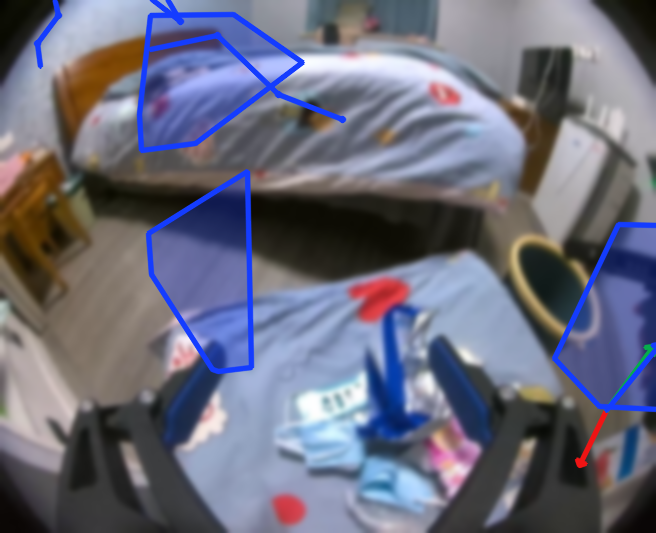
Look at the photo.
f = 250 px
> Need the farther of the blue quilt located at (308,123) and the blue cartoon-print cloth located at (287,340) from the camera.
The blue quilt
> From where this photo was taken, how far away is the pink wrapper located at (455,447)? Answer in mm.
About 183 mm
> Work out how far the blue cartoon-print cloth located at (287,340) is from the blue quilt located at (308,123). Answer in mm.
About 471 mm
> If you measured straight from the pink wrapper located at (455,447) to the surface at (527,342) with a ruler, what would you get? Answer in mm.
About 217 mm
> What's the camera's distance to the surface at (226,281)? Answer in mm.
About 661 mm
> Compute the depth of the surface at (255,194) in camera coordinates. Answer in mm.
About 684 mm
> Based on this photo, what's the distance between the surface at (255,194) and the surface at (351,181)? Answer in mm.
About 319 mm
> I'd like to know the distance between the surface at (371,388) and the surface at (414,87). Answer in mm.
About 552 mm
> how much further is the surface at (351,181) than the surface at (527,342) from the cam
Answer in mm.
About 215 mm
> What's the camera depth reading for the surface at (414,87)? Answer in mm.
About 406 mm
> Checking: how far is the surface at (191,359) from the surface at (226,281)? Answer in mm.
About 413 mm
